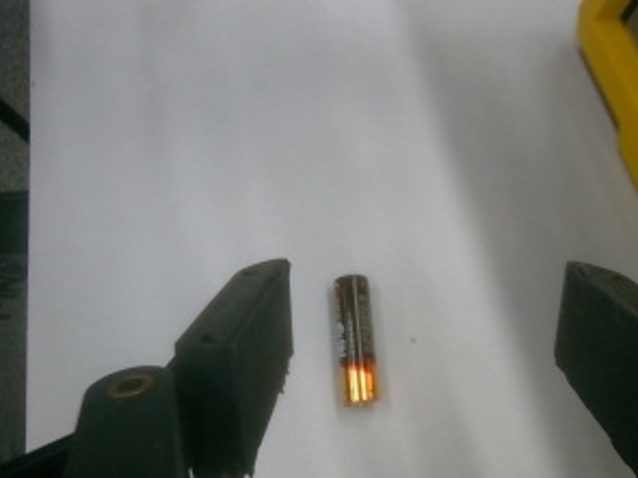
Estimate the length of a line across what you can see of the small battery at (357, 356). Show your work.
Actual size ≈ 4.8 cm
Edge pixels: (350, 275), (361, 402)
Apparent size = sqrt((361 - 350)^2 + (402 - 275)^2) = 127 px
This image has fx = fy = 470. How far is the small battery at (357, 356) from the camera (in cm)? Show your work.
Distance from the camera = focal length * actual size / apparent size = 470 * 4.8 / 127 = 17.8 cm
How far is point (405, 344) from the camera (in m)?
0.19
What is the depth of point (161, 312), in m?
0.18
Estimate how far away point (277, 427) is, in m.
0.17
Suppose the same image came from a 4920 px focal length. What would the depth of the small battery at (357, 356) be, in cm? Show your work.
Distance from the camera = focal length * actual size / apparent size = 4920 * 4.8 / 127 = 186.0 cm
